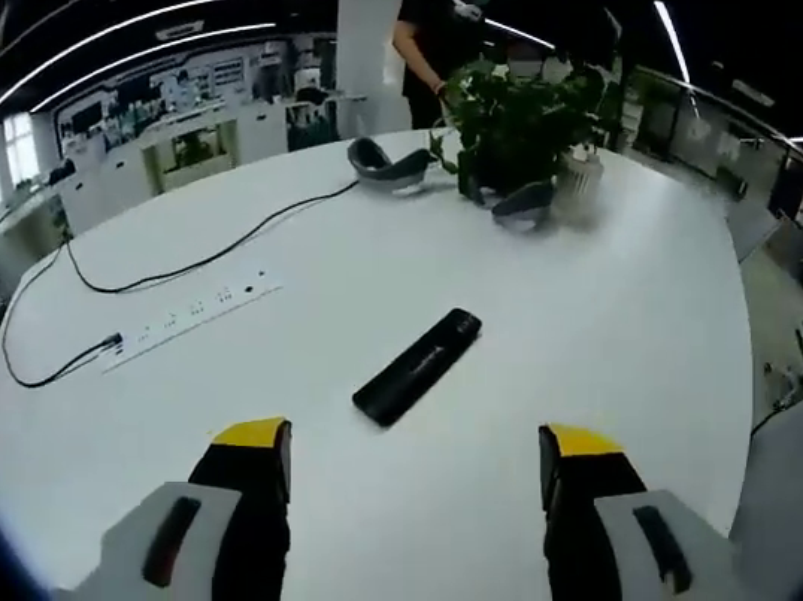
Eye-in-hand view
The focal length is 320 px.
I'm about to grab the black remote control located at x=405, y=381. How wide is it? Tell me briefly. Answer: Maybe 3.9 cm.
